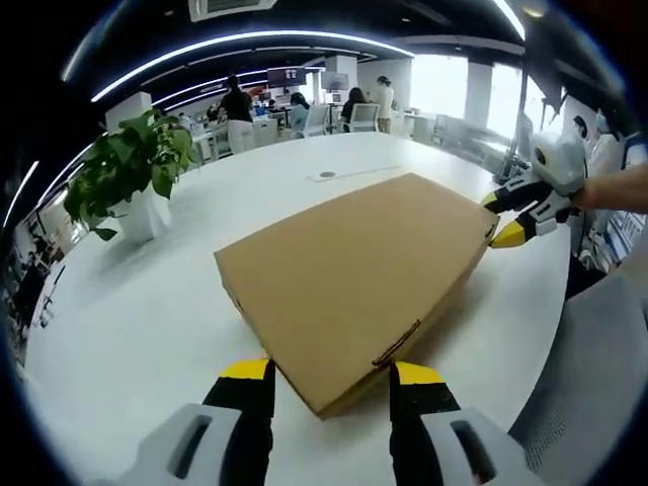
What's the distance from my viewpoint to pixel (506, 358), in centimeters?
16.9

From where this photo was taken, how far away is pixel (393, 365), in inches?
4.1

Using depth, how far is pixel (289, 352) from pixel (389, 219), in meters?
0.136

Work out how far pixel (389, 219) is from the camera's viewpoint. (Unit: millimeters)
180

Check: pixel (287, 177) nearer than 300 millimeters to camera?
No.

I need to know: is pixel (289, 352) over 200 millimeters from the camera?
No.

